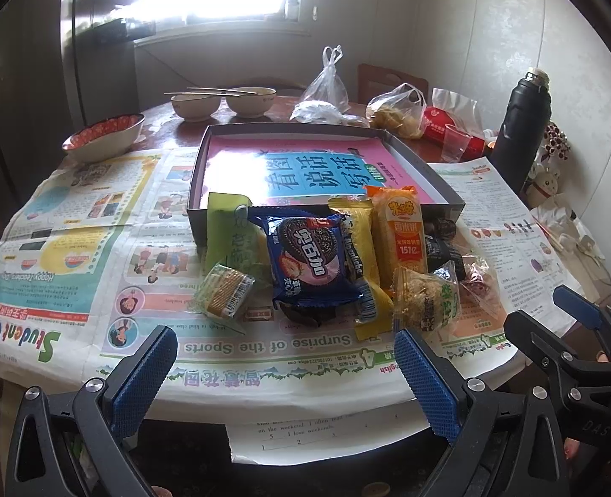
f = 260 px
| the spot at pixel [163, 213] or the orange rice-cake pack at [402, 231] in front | orange rice-cake pack at [402, 231] |
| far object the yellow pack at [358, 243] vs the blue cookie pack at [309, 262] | yellow pack |
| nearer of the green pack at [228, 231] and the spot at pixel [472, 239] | green pack at [228, 231] |
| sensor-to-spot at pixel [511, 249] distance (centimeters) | 29 |
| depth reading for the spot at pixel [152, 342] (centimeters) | 9 |
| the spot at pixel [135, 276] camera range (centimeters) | 19 |
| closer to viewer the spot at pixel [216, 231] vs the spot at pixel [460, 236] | spot at pixel [216, 231] |
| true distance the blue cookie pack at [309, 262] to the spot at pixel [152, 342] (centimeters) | 11 |
